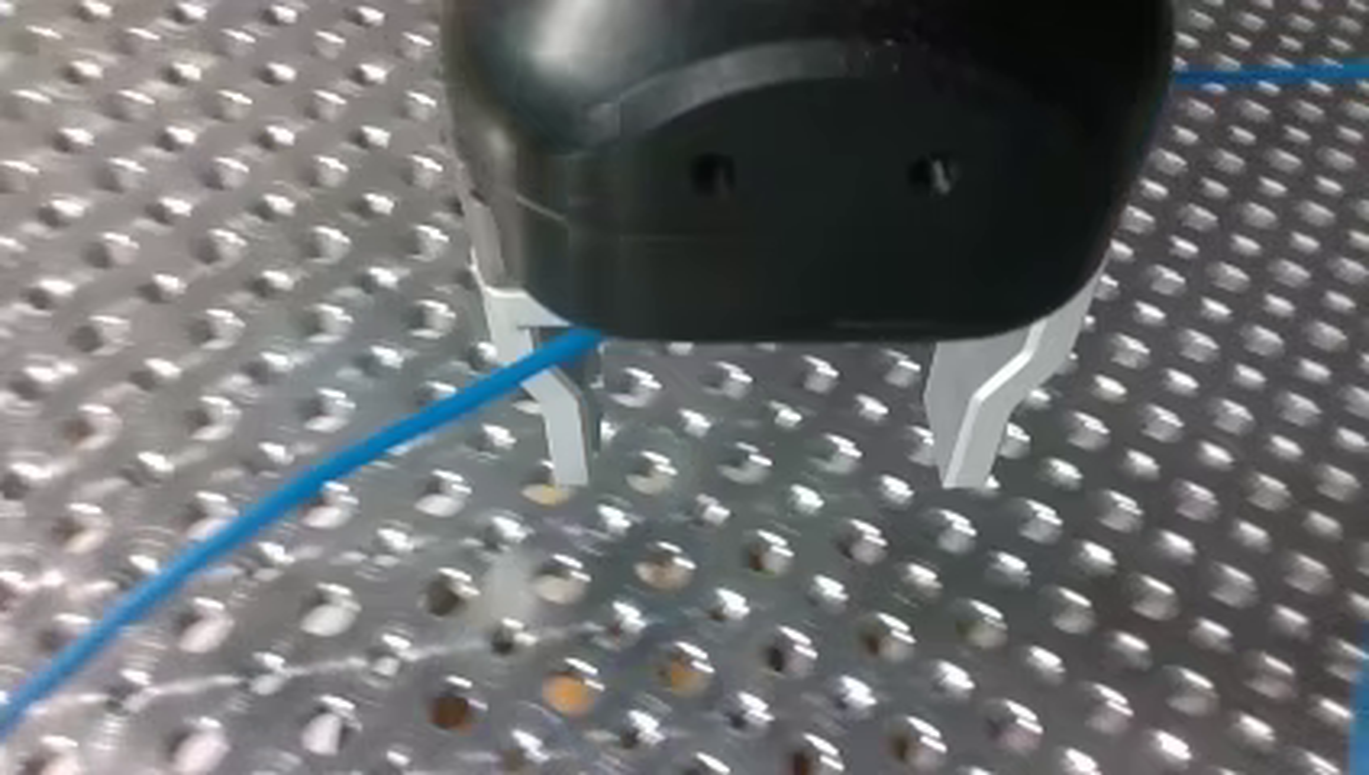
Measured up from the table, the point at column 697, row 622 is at 0 cm.
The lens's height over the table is 18 cm.
